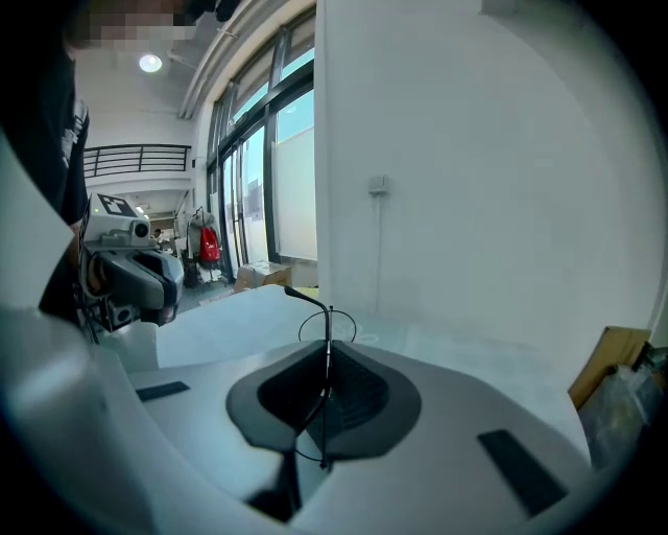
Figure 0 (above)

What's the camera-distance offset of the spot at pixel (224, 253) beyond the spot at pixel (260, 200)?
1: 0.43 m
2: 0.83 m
2
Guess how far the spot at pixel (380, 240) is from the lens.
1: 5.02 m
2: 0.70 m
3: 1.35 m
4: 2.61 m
2
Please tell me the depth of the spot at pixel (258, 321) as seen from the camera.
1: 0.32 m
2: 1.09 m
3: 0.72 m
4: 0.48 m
4
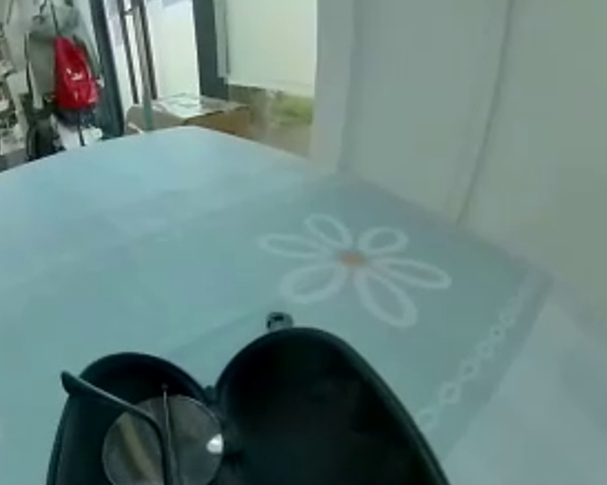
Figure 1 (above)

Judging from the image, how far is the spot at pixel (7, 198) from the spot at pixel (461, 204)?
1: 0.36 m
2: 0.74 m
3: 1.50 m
2
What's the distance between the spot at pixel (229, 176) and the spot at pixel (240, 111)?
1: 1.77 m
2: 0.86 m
2
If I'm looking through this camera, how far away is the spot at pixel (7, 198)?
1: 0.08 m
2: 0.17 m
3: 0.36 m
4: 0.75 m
3
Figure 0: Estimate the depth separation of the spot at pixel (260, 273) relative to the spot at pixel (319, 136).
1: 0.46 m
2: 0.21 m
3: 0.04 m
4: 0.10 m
1
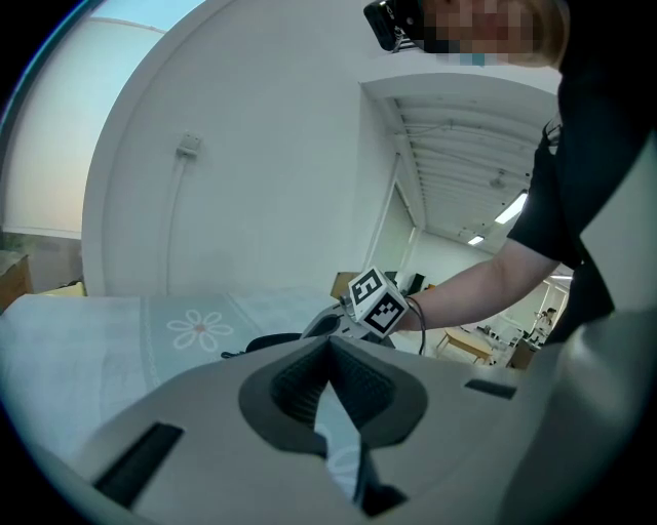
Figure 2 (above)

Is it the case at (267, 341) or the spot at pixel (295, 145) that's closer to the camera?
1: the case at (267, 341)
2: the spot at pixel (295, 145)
1
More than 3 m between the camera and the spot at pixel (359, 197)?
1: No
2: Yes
1
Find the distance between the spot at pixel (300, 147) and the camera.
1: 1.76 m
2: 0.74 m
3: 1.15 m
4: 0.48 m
2
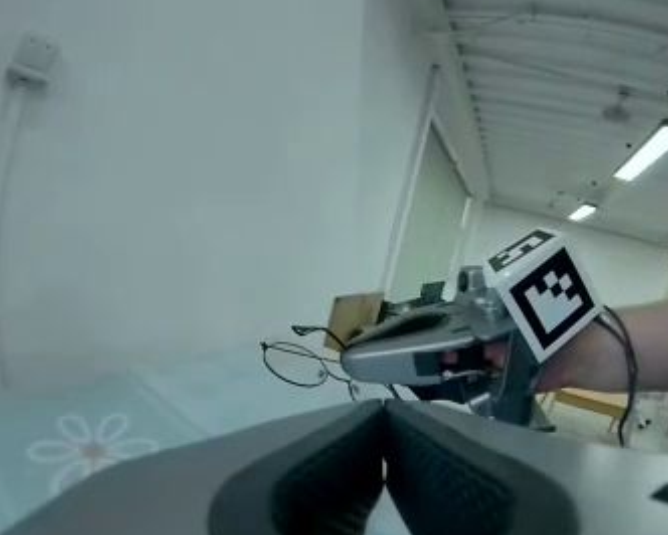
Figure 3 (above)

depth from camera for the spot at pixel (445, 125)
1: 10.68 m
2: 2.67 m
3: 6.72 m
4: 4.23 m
2
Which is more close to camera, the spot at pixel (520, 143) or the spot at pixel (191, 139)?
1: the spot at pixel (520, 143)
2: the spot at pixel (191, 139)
2
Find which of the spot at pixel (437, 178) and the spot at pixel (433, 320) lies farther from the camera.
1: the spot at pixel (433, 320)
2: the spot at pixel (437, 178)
2
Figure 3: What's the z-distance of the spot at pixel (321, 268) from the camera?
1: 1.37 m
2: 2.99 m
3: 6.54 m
1
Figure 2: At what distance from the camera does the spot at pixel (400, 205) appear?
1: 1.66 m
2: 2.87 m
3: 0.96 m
2
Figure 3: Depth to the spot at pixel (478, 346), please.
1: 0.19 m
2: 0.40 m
1
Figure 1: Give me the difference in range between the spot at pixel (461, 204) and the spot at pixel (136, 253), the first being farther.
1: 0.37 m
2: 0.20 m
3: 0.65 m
1
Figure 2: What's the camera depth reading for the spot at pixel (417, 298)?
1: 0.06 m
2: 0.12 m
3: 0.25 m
3
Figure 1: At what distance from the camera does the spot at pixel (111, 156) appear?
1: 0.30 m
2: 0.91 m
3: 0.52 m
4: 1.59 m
3
